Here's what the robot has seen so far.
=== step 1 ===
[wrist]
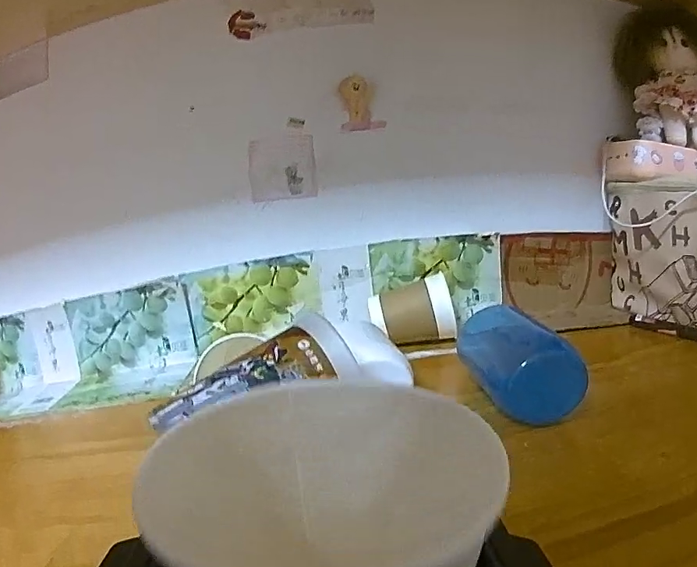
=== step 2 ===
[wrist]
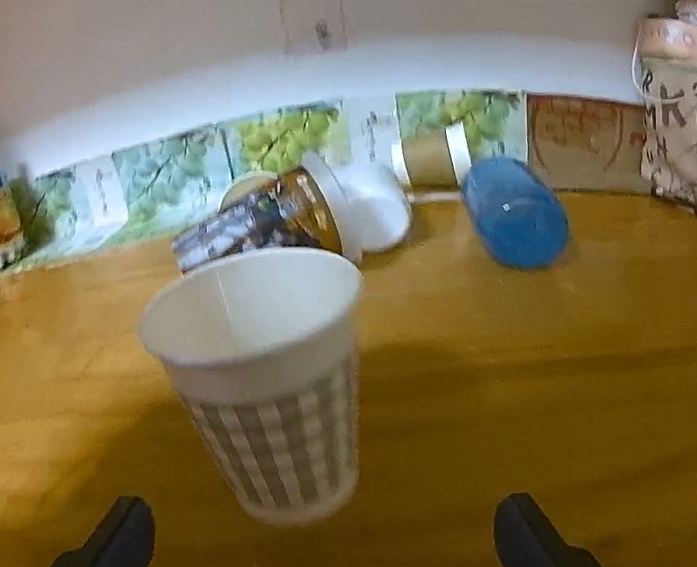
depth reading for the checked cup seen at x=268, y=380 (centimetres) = 12.3
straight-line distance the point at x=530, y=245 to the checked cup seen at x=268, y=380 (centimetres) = 24.2
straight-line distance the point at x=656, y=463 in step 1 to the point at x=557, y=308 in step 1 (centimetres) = 36.1
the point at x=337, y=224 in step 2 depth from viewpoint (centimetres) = 30.6
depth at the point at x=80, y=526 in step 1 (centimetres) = 21.6
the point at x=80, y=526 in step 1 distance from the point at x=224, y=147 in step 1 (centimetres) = 40.5
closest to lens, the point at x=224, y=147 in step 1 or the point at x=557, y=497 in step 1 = point at x=557, y=497 in step 1
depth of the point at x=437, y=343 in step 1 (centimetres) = 48.3
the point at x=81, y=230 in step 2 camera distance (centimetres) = 60.7
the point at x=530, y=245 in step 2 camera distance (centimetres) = 31.0
